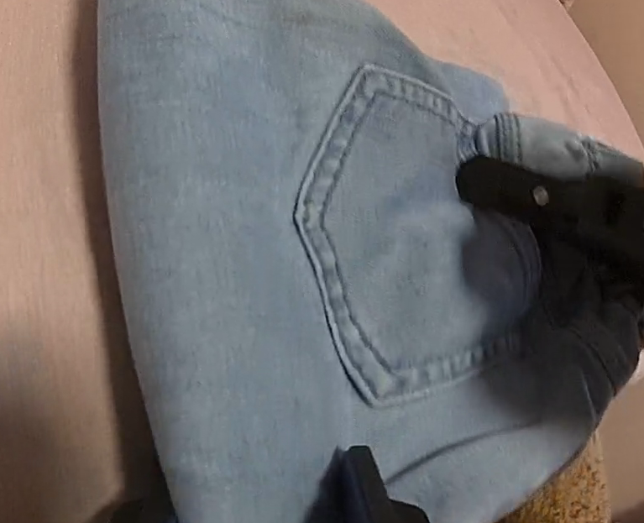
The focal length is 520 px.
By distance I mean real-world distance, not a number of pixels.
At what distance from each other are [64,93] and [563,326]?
18.9cm

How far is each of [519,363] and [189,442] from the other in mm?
128

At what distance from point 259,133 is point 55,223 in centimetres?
5.8

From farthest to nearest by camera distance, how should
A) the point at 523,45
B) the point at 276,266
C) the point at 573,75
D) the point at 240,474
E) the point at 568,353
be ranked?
the point at 573,75
the point at 523,45
the point at 568,353
the point at 276,266
the point at 240,474

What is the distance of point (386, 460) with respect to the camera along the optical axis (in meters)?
0.14

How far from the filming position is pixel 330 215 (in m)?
0.15

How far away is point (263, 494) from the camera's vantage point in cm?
10.5

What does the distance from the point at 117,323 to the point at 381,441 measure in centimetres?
8.0

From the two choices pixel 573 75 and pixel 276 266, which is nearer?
pixel 276 266

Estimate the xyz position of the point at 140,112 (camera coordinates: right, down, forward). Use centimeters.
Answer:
(-4.3, -3.7, 11.7)

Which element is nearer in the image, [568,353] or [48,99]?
[48,99]

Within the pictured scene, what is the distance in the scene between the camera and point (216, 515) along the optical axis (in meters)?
0.10

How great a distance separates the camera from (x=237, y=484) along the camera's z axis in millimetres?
102

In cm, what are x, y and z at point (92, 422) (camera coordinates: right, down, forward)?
(-4.9, 3.4, 9.9)

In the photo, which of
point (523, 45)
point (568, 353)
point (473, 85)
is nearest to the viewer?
point (568, 353)

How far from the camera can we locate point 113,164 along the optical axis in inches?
4.55

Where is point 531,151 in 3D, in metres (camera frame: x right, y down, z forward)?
(0.077, -0.042, 0.177)

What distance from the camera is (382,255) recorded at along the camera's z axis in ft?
0.52

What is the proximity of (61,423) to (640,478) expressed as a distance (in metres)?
1.45

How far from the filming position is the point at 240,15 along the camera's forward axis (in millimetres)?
142

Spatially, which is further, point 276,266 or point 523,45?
point 523,45

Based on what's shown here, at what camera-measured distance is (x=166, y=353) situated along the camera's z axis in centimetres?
10.6

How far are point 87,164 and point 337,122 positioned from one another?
3.07 inches
